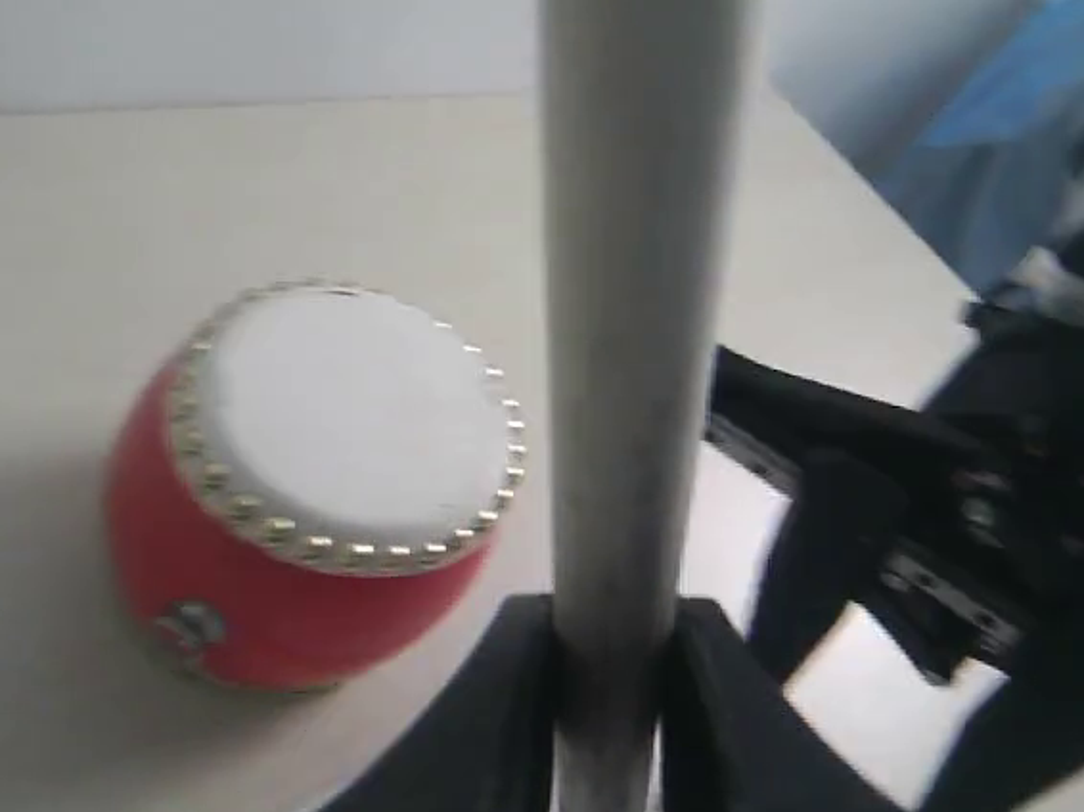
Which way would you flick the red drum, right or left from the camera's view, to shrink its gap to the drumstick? right
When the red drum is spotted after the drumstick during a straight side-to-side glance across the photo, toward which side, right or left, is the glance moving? left
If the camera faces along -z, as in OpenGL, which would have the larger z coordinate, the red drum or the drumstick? the drumstick
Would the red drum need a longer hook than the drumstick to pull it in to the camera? yes
